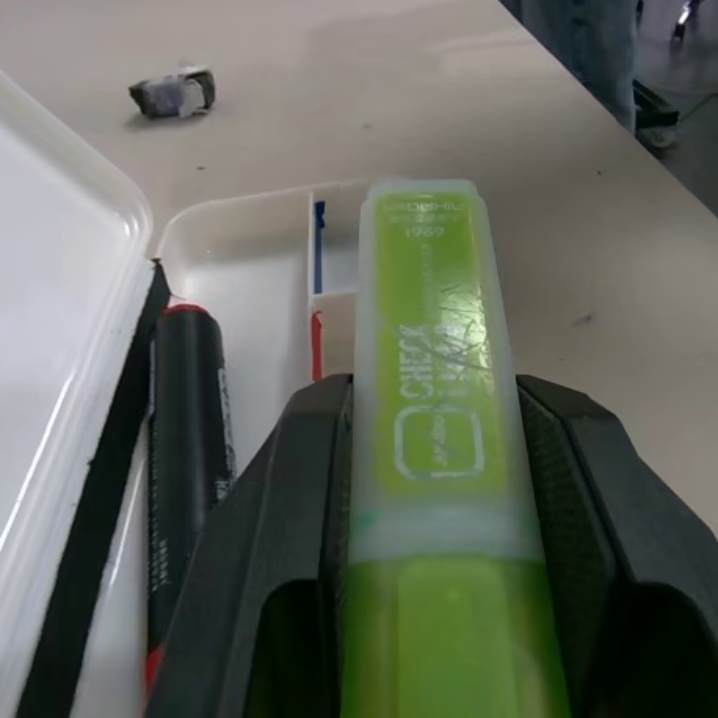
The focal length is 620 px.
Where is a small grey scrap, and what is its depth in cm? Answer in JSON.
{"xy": [170, 93], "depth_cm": 29.1}
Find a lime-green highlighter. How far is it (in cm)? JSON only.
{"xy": [431, 389], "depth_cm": 9.6}
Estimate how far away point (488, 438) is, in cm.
8.9
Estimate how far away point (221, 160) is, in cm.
26.8
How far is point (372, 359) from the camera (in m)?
0.102
